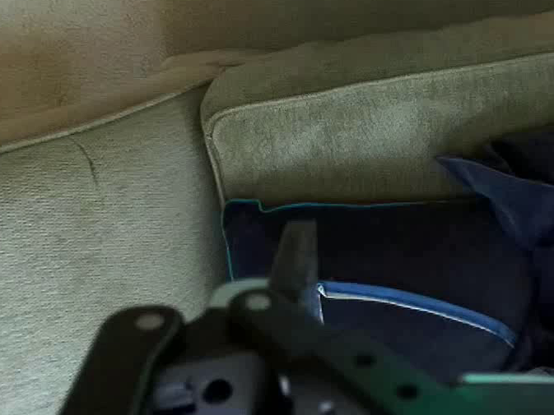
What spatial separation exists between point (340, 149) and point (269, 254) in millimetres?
154

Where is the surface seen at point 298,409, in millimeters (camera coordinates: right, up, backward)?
(4, -32, -99)

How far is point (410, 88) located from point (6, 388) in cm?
53.6

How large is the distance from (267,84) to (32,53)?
72.3 centimetres

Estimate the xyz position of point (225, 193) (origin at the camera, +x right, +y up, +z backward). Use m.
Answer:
(-0.061, 0.018, -0.758)

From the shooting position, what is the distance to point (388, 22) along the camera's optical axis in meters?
1.161

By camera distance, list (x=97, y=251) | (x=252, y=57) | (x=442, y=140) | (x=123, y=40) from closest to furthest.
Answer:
(x=97, y=251) < (x=442, y=140) < (x=252, y=57) < (x=123, y=40)

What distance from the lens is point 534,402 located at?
0.291ft

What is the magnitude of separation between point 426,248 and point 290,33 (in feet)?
2.156

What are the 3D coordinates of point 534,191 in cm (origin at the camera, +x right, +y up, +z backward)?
(29.3, 1.8, -65.6)

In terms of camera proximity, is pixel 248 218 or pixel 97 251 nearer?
pixel 97 251

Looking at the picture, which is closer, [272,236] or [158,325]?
[158,325]

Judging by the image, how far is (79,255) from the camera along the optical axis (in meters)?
0.625

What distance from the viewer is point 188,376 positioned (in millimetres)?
114

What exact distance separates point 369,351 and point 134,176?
591mm

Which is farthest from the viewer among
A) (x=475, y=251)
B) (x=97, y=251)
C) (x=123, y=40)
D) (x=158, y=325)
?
(x=123, y=40)

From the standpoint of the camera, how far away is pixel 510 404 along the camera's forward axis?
8.9 cm

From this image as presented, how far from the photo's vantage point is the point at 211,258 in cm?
75.5

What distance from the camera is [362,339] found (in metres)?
0.096

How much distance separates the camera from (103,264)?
2.099ft

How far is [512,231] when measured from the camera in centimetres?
68.1

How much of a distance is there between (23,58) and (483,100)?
0.958 m

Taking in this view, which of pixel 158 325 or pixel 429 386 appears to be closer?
pixel 429 386
